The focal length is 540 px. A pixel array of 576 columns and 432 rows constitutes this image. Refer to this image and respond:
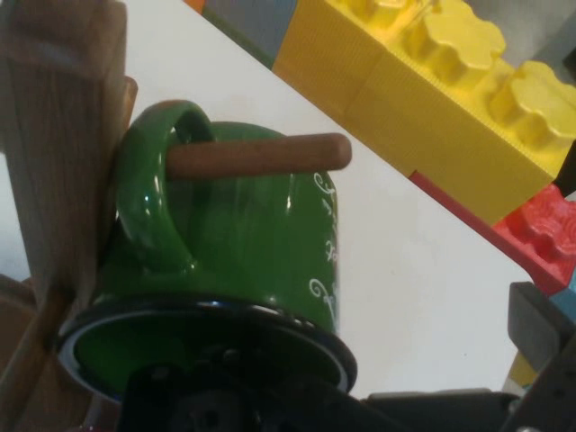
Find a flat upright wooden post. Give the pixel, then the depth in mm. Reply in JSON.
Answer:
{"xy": [53, 153], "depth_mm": 127}

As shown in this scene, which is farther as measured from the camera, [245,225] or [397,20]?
[397,20]

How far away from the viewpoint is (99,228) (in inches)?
6.31

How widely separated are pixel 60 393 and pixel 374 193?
12.34 inches

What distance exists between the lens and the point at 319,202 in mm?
183

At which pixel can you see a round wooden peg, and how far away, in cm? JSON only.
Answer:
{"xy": [262, 155], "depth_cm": 13.4}

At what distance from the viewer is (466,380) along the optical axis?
454 mm

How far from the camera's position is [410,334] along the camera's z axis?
18.05 inches

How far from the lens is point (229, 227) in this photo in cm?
15.6

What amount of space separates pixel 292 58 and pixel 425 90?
218 millimetres

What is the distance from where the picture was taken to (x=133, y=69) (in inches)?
19.58

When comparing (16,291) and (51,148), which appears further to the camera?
(16,291)

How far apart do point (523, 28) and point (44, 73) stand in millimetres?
1974

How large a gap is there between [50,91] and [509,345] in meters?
0.467

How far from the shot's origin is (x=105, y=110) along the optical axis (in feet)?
0.384

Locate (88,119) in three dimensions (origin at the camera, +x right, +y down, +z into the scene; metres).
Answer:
(-0.042, -0.020, 0.117)

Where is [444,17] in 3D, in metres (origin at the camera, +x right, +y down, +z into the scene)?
(0.218, -0.279, 0.772)

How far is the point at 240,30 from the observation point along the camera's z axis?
87.7 cm
